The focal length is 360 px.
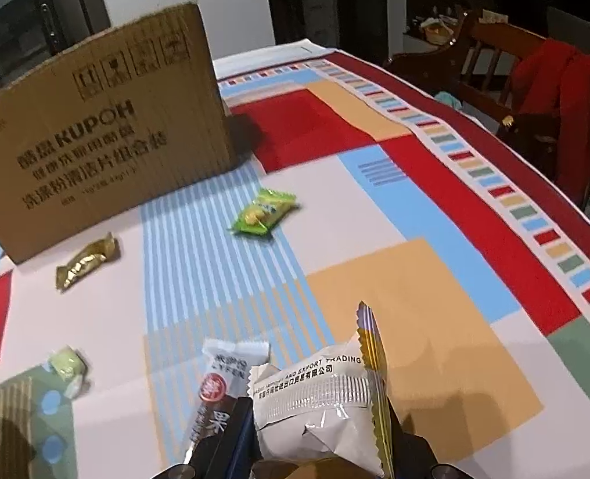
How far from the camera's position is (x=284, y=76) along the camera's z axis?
496 mm

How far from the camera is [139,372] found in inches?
7.02

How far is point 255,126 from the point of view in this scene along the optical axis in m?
0.37

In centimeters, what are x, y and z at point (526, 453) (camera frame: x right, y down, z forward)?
(10.6, 9.2, 11.5)

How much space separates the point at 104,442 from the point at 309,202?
20.5cm

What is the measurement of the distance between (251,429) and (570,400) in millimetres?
159

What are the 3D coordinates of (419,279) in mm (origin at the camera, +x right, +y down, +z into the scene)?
(72, 22, 198)

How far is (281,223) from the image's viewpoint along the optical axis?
24.7 cm

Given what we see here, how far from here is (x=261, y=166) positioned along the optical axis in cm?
30.3

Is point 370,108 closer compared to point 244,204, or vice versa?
point 244,204

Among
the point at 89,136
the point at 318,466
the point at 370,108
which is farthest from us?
the point at 370,108

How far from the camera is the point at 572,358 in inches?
5.69

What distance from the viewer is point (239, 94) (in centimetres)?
46.2

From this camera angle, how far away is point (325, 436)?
0.251 feet

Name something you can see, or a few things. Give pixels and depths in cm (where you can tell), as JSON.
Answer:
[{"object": "red garment", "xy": [556, 83], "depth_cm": 44.8}, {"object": "wooden chair", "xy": [487, 66]}]

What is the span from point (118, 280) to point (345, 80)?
37.5 centimetres

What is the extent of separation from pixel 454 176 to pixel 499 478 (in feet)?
0.73

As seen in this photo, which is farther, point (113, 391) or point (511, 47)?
point (511, 47)
